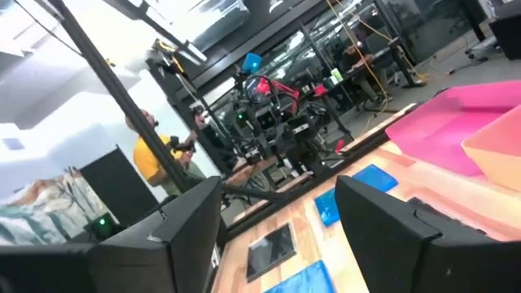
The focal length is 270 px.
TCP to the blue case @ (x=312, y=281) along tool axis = 22.0cm
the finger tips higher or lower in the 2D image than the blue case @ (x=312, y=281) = higher
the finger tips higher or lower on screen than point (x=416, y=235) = higher
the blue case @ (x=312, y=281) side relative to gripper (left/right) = right
